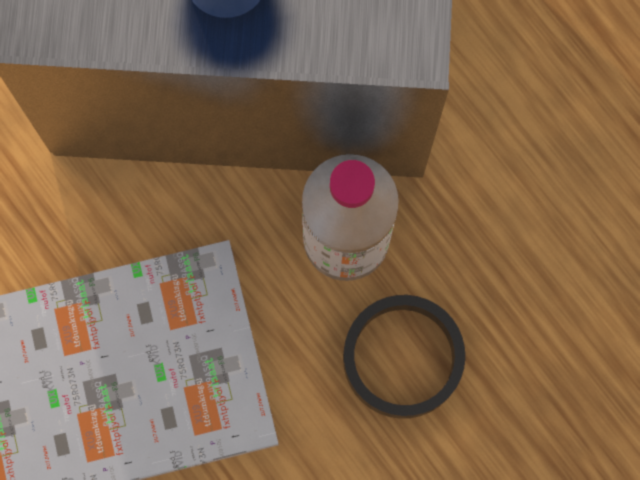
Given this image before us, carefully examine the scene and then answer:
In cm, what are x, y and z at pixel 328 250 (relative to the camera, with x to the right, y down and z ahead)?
(0.6, 0.7, 108.2)

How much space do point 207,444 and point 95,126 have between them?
0.826ft

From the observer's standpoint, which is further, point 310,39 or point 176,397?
point 176,397

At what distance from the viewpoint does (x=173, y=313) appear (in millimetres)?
1162

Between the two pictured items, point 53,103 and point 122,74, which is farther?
point 53,103

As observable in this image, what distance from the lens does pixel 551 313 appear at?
1.178 meters

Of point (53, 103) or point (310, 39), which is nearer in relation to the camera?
point (310, 39)

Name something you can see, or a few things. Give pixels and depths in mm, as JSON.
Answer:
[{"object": "bottle", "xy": [348, 216], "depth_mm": 1031}]

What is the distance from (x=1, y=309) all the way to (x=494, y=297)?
1.246 ft

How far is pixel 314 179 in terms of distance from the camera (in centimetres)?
105.6

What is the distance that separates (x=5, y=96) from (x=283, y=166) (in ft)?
0.755

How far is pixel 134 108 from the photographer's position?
105.7 cm

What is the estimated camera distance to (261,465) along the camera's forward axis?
1.154 meters

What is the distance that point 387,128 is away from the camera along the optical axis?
1068 millimetres

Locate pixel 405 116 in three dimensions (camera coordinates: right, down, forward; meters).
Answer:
(0.058, -0.084, 1.037)

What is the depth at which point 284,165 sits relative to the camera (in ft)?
3.898

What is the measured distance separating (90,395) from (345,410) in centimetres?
19.4

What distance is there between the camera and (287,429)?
115.9cm
